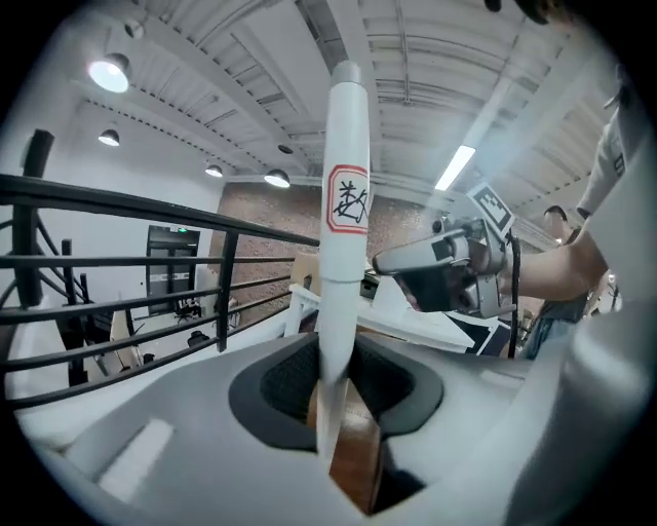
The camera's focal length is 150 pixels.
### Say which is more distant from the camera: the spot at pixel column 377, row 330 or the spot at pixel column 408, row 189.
spot at pixel column 408, row 189

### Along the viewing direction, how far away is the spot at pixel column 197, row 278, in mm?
5065

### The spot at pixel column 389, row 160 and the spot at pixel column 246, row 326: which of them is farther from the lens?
spot at pixel column 389, row 160

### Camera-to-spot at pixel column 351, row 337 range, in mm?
90

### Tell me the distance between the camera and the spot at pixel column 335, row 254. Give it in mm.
84

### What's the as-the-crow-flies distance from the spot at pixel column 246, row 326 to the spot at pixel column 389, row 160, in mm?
3659

